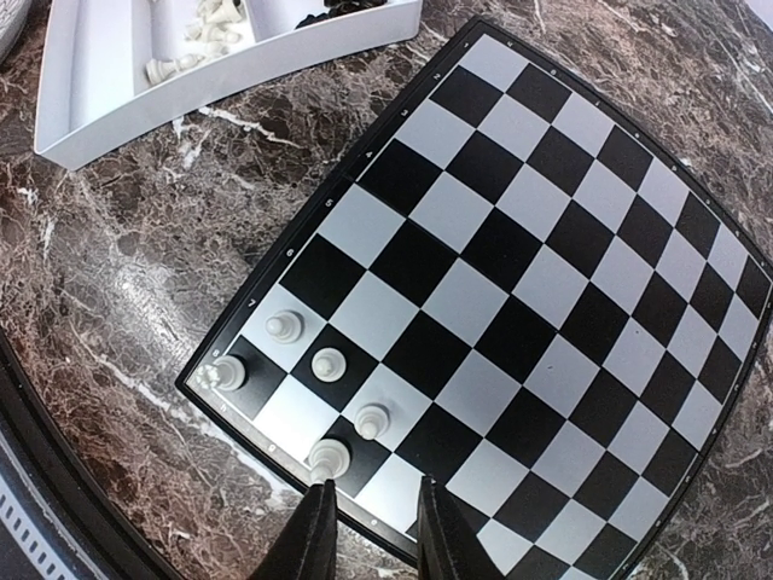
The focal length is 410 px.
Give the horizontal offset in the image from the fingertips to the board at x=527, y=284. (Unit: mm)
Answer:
Best guess: 74 mm to the right.
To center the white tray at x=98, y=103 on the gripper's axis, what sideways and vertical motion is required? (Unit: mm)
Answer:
The alignment correction needed for the white tray at x=98, y=103 in the gripper frame is 204 mm to the left and 110 mm up.
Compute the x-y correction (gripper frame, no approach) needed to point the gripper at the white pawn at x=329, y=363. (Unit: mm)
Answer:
Go 22 mm to the left and 23 mm down.
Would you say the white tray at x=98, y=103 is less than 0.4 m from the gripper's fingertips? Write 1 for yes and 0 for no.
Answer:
1
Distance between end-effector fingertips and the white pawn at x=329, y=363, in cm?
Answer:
Looks like 9.7 cm.
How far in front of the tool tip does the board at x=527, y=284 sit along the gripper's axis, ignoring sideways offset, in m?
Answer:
0.116 m forward.
